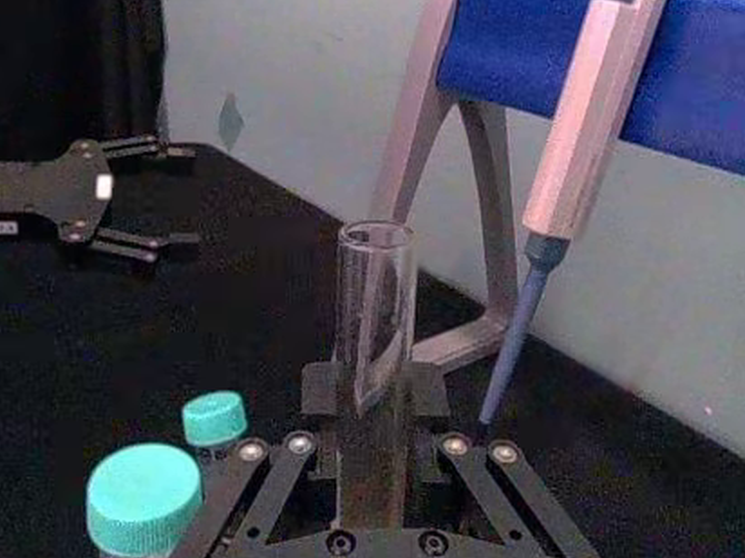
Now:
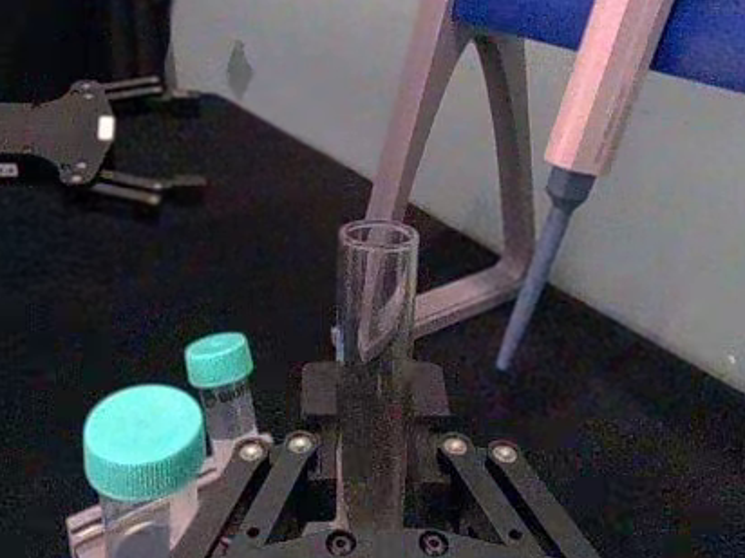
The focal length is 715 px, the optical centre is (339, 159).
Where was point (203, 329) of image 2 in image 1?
[199, 387]
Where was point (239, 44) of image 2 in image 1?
[230, 96]
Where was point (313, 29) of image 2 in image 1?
[304, 86]
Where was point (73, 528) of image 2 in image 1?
out of view
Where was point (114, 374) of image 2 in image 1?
[114, 433]
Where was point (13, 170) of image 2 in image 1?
[13, 228]
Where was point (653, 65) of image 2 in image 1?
[622, 136]
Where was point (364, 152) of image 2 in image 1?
[354, 207]
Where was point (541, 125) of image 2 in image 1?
[521, 187]
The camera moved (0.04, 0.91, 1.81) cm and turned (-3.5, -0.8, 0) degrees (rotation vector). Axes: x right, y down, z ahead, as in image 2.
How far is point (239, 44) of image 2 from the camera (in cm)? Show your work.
In image 1: (230, 96)
Lens distortion: small
With the camera's turn undone = (230, 96) rotated by (3.5, 0.8, 0) degrees = (239, 52)
Parallax in y = 52 − 44 = 8 px, too small to triangulate
Estimated depth ≈ 87.5 cm
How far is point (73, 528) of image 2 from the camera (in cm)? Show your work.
In image 1: out of view, so can't triangulate
Estimated depth ≈ 23.3 cm
